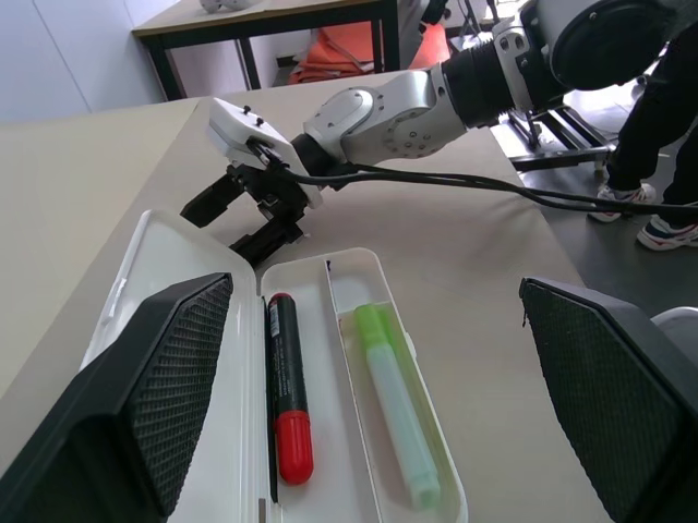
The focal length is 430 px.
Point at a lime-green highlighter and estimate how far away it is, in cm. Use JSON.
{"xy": [416, 460], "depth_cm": 20.9}
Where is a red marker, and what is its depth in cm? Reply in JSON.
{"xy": [291, 425], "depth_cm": 22.4}
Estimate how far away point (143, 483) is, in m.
0.063
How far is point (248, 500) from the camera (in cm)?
20.4
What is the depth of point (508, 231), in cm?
33.7
